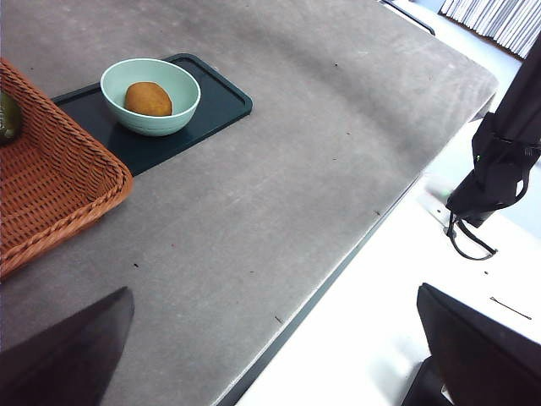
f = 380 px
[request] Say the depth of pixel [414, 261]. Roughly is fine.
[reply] 19 in
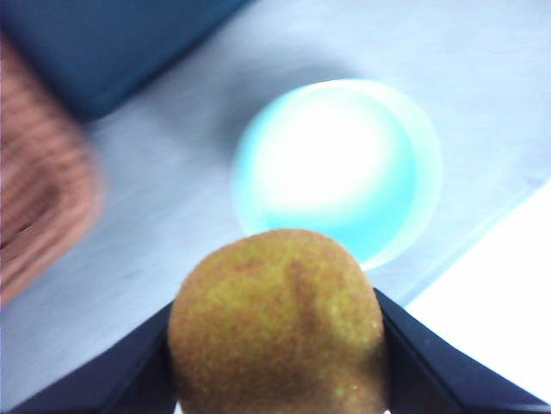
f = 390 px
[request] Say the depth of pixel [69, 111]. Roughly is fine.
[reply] 11 in
